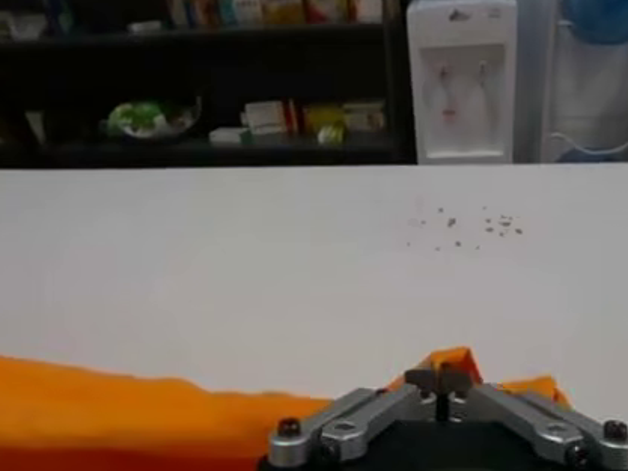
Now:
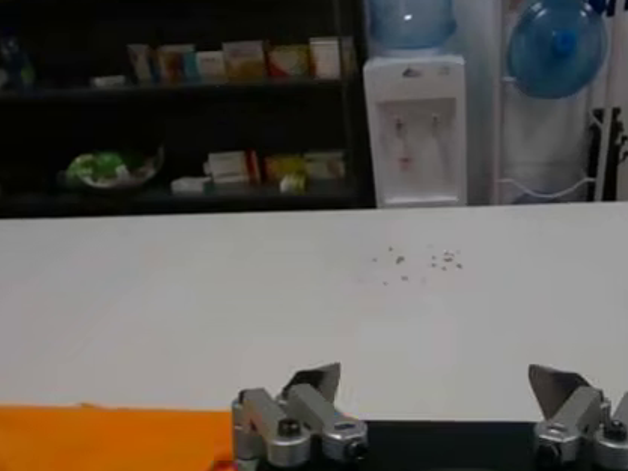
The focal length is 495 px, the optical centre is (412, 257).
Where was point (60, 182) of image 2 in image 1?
[102, 132]
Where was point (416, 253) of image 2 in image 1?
[467, 216]
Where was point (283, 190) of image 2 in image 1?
[321, 142]
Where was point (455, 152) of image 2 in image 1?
[502, 104]
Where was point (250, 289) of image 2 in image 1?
[286, 251]
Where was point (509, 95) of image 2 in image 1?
[563, 41]
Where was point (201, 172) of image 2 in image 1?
[238, 122]
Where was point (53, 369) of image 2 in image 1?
[82, 332]
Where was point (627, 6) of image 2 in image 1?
out of view
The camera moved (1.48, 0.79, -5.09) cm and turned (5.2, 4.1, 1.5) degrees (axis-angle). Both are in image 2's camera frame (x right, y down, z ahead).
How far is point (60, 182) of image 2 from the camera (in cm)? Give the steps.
Match in image 1: (102, 132)
Lens distortion: small
Corrected for the turn = (102, 132) rotated by (-5.2, -4.1, -1.5) degrees = (54, 183)
Shift in x = 54 - 60 = -6 px, too small to triangulate
Estimated depth ≈ 184.7 cm
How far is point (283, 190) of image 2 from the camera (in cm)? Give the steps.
Match in image 1: (321, 142)
Lens distortion: small
Corrected for the turn = (321, 142) rotated by (-5.2, -4.1, -1.5) degrees = (283, 190)
Shift in x = 283 - 283 = 0 px, too small to triangulate
Estimated depth ≈ 174.3 cm
